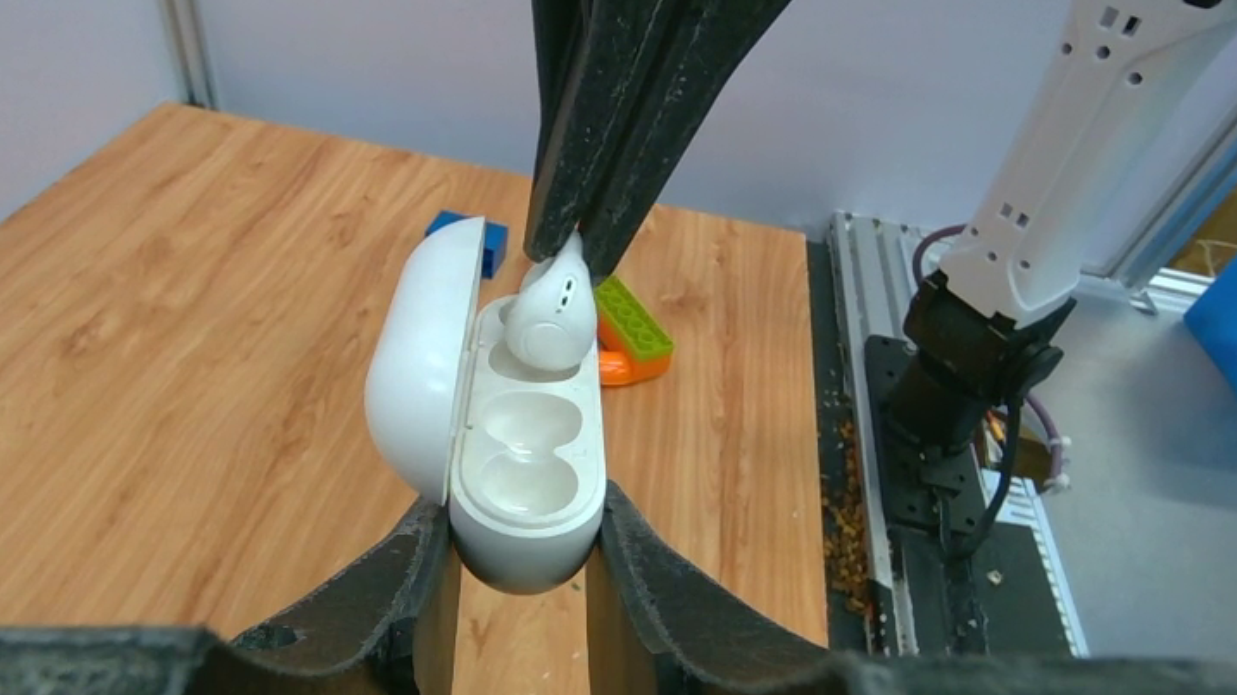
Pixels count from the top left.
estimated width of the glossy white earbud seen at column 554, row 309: 14 mm
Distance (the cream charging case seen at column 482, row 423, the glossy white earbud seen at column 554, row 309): 24 mm
